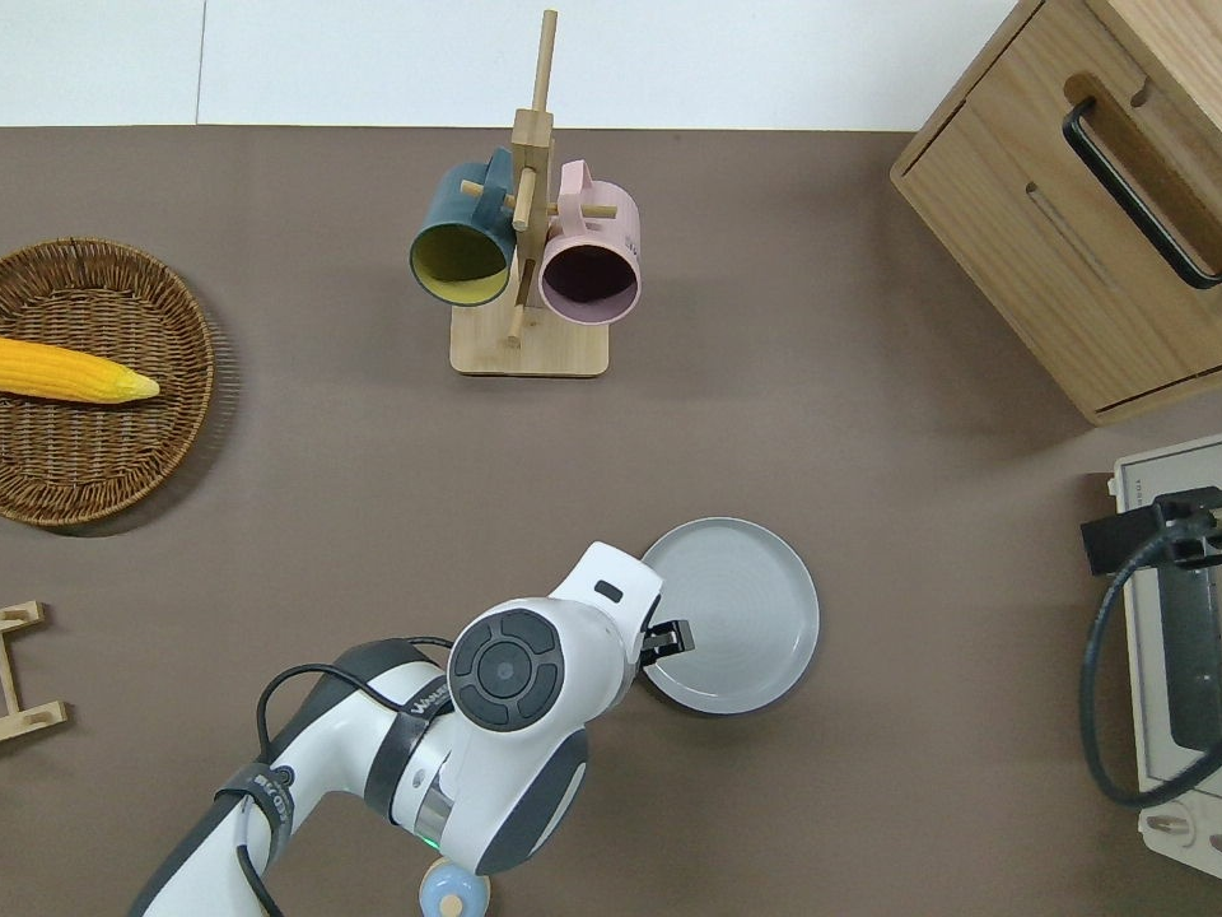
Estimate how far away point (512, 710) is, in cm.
49.8
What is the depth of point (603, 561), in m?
0.658
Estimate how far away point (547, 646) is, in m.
0.509
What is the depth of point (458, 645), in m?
0.519
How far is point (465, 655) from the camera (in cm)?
51.4
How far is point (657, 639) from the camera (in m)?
0.732
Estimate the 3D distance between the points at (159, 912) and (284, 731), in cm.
12.7
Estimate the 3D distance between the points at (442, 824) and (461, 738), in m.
0.062
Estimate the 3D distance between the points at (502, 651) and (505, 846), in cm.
12.1
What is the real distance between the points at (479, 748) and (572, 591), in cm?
16.6
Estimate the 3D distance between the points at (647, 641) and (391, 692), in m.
0.247
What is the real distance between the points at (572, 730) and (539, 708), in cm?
6.5
